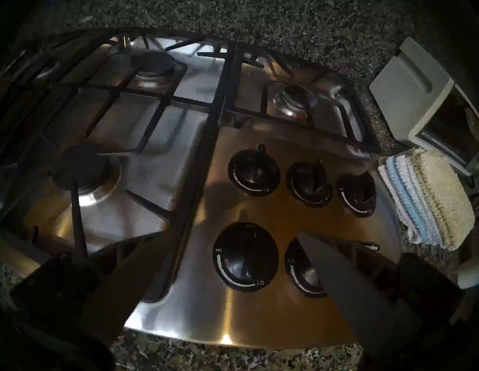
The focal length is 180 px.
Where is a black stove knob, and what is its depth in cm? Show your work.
Position in the image: (356, 190)
Opposite edges: (339, 197), (376, 193)
Span in the image = sqrt((376 - 339)**2 + (197 - 193)**2) = 37 px
Real span ~ 4.6 cm
Depth = focal length * real span / span in the image = 180 * 4.6 / 37 = 22.4 cm
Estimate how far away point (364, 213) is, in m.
0.229
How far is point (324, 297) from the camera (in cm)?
17.3
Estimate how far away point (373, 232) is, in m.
0.221
